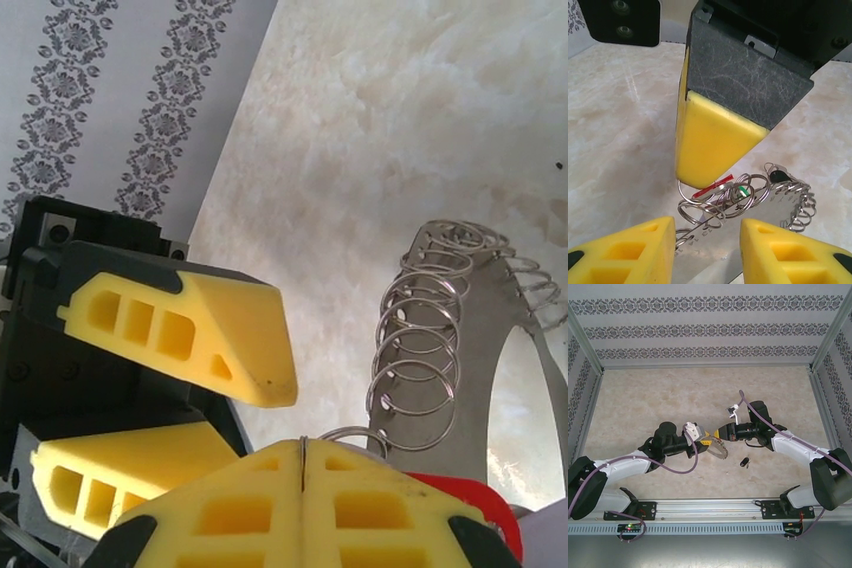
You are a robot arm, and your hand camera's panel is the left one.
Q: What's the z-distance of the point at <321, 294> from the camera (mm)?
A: 369 millimeters
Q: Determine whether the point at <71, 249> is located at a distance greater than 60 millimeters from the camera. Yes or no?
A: yes
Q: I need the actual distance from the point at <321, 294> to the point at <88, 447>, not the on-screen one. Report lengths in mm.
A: 255 millimeters
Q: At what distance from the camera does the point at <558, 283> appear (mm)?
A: 207 millimeters
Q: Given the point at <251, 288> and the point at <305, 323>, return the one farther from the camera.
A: the point at <305, 323>
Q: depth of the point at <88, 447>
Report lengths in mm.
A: 131 millimeters
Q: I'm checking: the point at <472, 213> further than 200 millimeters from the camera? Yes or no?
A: yes
